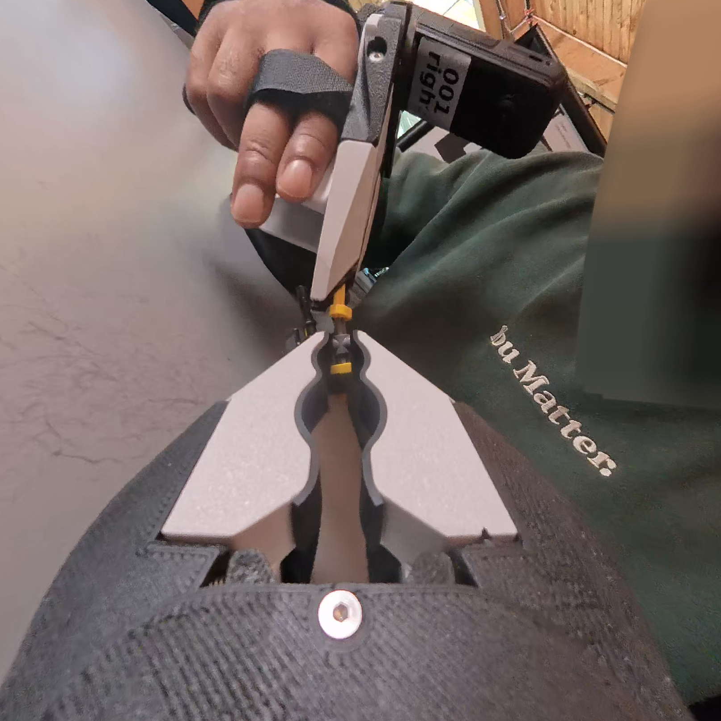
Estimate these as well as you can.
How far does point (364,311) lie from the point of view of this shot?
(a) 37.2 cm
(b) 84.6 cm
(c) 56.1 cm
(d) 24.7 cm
a
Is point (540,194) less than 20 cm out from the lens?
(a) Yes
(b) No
b
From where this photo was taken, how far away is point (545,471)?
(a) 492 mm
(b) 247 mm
b
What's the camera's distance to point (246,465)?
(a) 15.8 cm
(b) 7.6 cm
b
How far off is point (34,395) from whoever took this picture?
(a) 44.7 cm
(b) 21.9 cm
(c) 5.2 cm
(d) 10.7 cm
d
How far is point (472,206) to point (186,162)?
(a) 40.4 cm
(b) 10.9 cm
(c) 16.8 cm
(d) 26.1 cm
d
